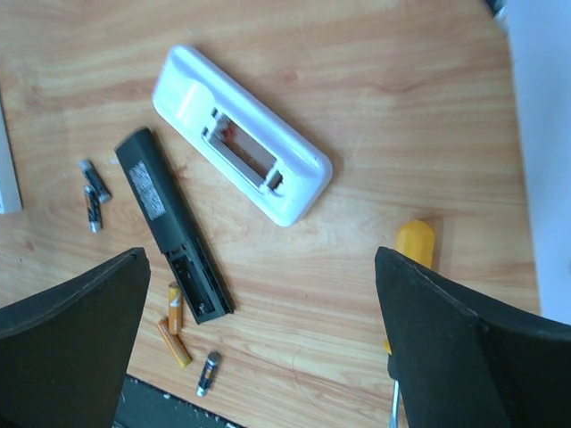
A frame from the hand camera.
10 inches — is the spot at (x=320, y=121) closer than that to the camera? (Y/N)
Y
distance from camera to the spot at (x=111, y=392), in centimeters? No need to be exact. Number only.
11
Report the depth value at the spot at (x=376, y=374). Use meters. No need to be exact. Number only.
0.24
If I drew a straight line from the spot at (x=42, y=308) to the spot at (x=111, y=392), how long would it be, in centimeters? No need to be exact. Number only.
4
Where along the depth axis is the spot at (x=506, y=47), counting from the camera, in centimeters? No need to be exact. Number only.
17
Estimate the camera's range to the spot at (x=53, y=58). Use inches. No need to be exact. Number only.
13
